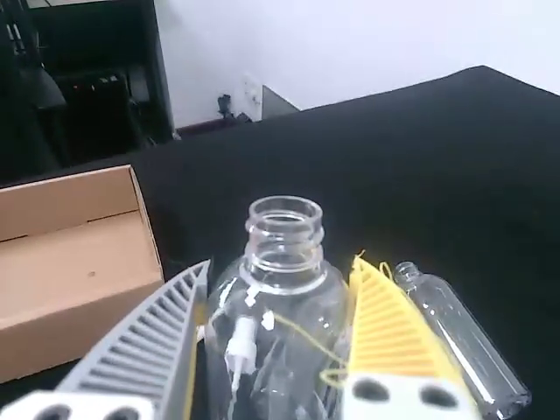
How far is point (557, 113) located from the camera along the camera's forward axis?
61.7cm

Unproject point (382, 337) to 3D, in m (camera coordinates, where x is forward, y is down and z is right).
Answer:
(0.091, 0.030, 0.026)

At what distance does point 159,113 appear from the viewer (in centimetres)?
180.5

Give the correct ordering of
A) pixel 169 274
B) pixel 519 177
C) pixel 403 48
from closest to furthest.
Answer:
1. pixel 169 274
2. pixel 519 177
3. pixel 403 48

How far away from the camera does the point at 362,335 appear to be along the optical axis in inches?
3.66

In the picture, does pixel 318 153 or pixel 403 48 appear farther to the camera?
pixel 403 48

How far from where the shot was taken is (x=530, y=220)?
405mm

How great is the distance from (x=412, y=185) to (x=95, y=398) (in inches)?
17.17

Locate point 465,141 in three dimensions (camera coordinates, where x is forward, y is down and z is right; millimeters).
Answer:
(542, -86, 265)

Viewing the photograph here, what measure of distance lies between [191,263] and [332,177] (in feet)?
0.674

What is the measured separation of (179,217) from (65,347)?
16.8cm

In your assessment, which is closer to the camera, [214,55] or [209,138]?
[209,138]

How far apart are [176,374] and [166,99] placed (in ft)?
6.003

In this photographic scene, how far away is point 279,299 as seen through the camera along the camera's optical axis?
104 mm

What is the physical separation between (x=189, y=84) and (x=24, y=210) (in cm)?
154.8

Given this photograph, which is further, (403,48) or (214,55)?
(214,55)

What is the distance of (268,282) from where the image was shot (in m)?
0.106

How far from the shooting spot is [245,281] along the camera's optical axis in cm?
10.8

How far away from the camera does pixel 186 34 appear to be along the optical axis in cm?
170.9

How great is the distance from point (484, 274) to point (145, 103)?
166.3 cm

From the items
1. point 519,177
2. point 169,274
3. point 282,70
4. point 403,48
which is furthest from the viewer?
point 282,70

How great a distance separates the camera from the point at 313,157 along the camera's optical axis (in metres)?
0.514

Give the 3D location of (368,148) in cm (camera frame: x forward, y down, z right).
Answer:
(53.2, -7.5, 13.2)
